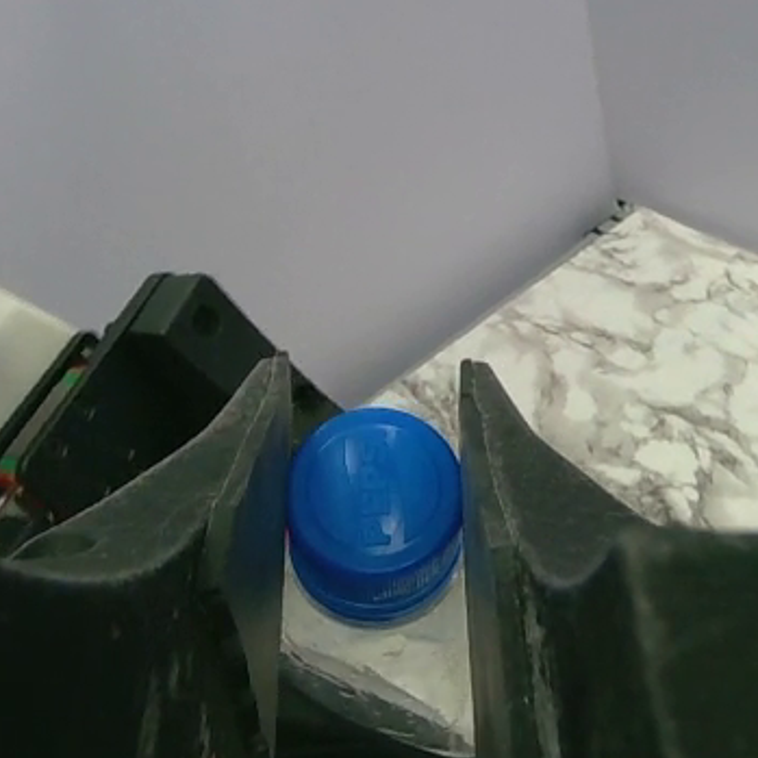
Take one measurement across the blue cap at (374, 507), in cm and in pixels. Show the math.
True size ≈ 3.4 cm
Endpoints: (374, 409), (374, 622)
Size in pixels = 622 - 409 = 213 px
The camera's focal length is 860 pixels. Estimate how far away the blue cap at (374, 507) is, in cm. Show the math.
Depth = focal length × true size / size in pixels = 860 × 3.4 / 213 = 13.7 cm
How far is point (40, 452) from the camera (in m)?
0.173
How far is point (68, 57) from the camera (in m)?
0.616
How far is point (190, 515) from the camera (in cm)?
8.3
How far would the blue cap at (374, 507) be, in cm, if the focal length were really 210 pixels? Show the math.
Depth = focal length × true size / size in pixels = 210 × 3.4 / 213 = 3.4 cm
